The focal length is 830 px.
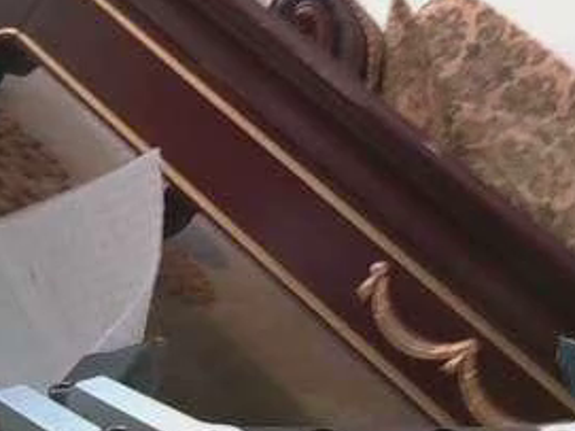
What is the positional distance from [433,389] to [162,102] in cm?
40.7

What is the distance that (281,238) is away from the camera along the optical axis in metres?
0.842

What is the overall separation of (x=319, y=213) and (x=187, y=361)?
0.582 metres

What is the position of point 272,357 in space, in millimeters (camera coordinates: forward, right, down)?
(1602, -27, 268)

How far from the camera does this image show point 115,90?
913mm

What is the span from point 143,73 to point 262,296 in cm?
104.6

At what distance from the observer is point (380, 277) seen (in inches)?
31.68

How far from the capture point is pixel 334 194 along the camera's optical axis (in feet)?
2.699

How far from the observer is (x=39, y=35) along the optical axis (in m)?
0.950

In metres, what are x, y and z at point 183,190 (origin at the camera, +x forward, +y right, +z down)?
(0.881, -0.109, -0.028)

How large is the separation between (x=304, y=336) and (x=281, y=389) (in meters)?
0.346

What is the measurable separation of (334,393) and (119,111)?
0.906m

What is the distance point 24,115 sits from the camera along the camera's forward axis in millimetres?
1822

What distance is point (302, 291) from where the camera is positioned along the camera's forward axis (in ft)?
2.738

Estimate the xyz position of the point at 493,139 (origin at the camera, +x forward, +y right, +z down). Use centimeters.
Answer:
(229.0, 57.4, -21.4)

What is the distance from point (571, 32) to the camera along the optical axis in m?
2.747

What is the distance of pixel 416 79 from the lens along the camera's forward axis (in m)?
2.141

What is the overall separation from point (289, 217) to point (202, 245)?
108.0cm
